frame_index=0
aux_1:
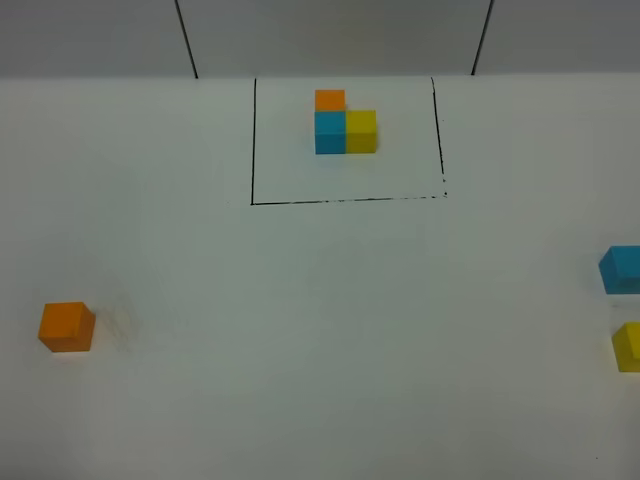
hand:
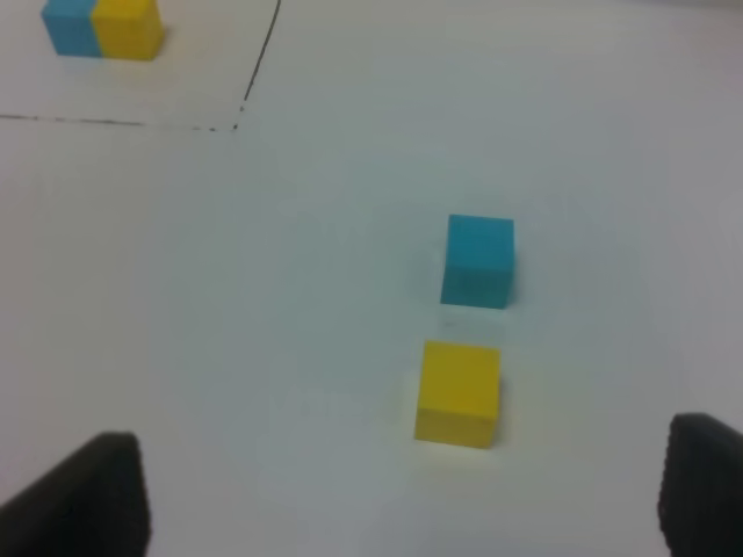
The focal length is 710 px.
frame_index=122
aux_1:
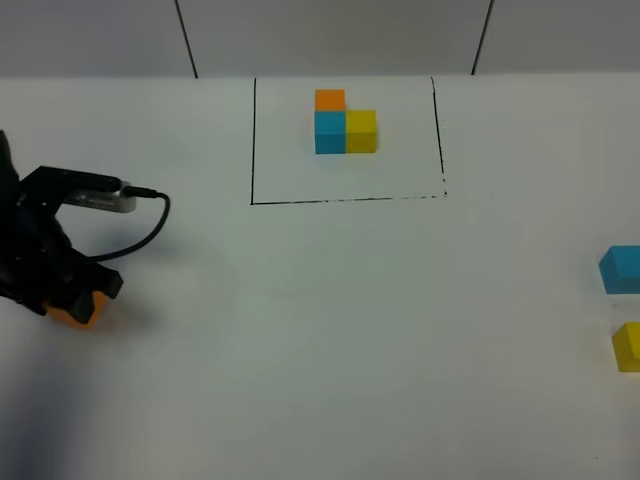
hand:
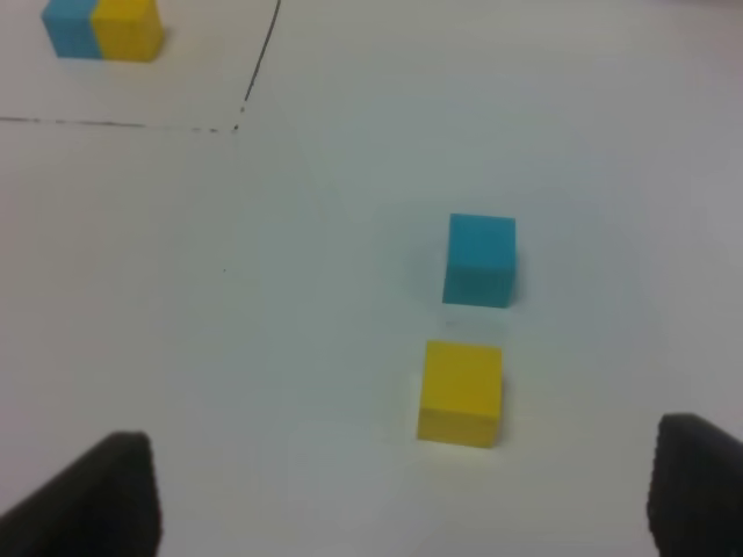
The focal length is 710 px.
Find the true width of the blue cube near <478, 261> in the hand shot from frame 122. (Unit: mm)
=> 39 mm.
